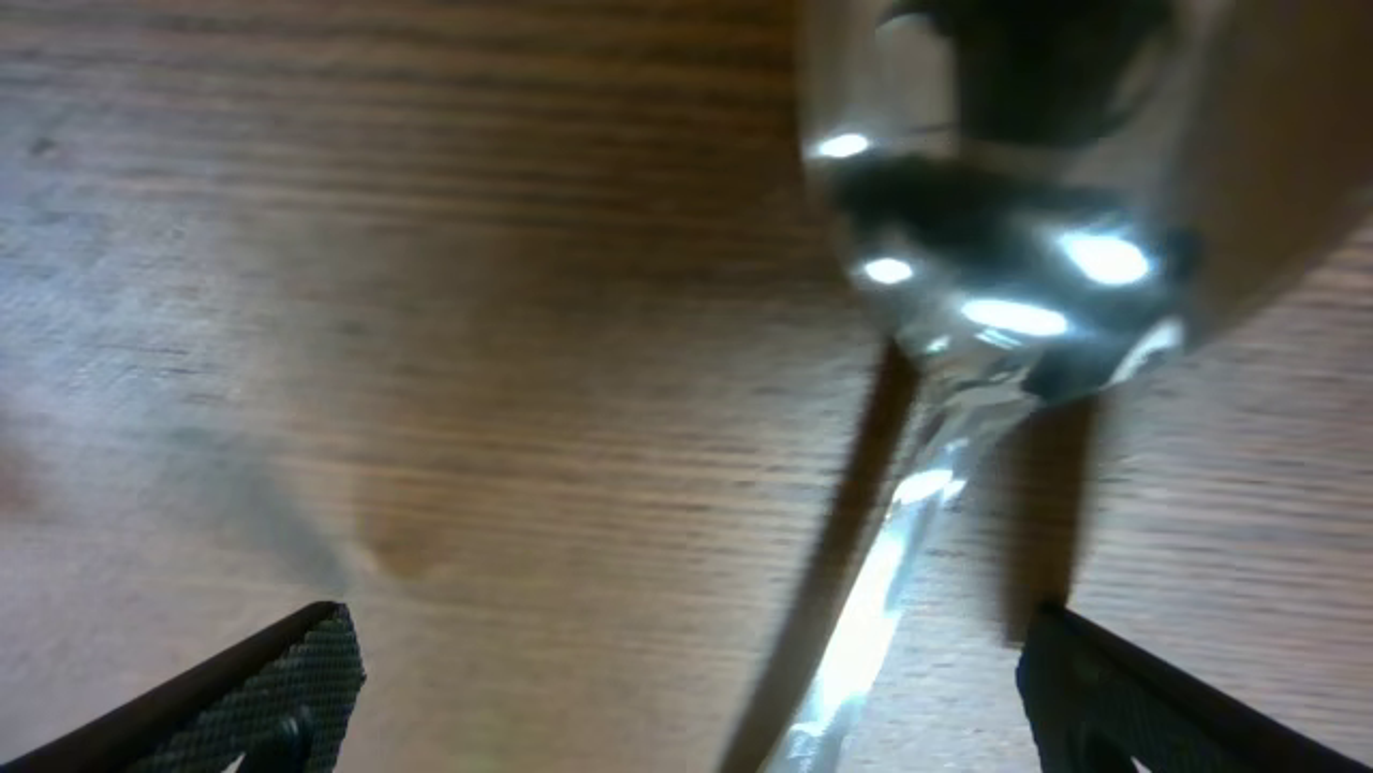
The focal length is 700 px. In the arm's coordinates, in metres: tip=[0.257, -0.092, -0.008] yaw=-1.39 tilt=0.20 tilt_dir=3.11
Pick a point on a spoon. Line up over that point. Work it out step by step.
Spoon: pixel (1088, 159)
Spot straight below the gripper: (680, 613)
Error right in the picture ≈ 0.034 m
Error up in the picture ≈ 0.065 m
Picture right, in the arm's axes = (cos(yaw), sin(yaw)) = (cos(-1.39), sin(-1.39)) = (0.180, -0.984)
Picture up, in the arm's axes = (-sin(yaw), cos(yaw)) = (0.984, 0.180)
Move = error right × picture right + error up × picture up = 0.034 × (0.180, -0.984) + 0.065 × (0.984, 0.180) = (0.070, -0.022) m
Goal = tip + move = (0.257, -0.092) + (0.070, -0.022) = (0.327, -0.114) m
Distance to move = √(0.070² + (-0.022)²) = 0.073 m
Lined up before moving (within 0.02 m)? 0.073 ≥ 0.02, so no
